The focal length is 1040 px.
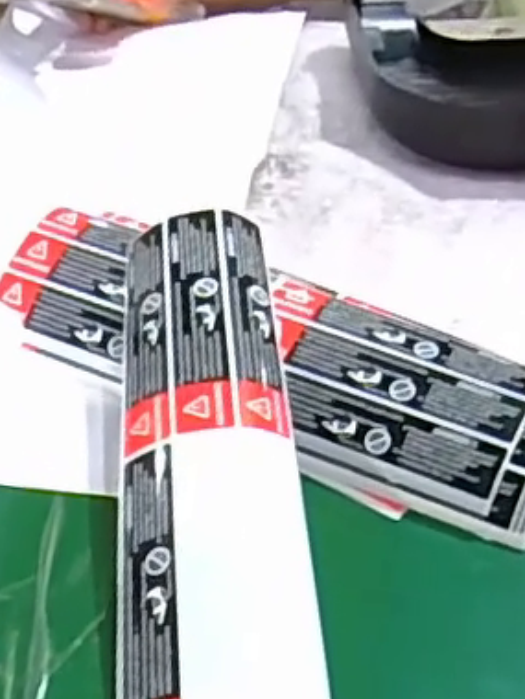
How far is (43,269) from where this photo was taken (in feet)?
1.552

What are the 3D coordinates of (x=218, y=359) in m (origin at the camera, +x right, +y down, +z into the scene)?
(-0.017, 0.004, 0.400)

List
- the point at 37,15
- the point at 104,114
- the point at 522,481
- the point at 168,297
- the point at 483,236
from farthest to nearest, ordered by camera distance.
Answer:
the point at 37,15
the point at 104,114
the point at 483,236
the point at 168,297
the point at 522,481

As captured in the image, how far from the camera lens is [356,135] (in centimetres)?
60.1

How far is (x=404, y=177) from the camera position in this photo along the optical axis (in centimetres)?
55.8

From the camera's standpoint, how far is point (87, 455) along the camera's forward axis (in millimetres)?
420

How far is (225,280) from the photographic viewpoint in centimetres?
42.7

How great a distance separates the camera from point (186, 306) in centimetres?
41.9

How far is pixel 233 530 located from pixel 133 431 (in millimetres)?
61

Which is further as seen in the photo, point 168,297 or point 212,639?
point 168,297

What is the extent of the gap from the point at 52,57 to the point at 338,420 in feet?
1.392

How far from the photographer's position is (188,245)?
440 mm

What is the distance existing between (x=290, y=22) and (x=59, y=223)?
310mm

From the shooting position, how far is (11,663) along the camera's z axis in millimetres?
344

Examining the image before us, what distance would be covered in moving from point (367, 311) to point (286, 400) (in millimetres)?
63

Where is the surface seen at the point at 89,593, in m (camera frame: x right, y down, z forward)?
(-0.062, 0.088, 0.368)

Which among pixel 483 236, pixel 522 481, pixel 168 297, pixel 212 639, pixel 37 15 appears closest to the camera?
pixel 212 639

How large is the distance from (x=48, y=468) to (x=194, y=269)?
0.101m

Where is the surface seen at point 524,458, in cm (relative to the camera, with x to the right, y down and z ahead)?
(9.7, 4.1, 38.4)

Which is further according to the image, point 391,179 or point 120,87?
point 120,87

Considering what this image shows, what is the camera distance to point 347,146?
1.942 ft

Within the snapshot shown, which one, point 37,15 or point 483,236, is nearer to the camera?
point 483,236

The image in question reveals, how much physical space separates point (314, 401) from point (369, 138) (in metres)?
0.237
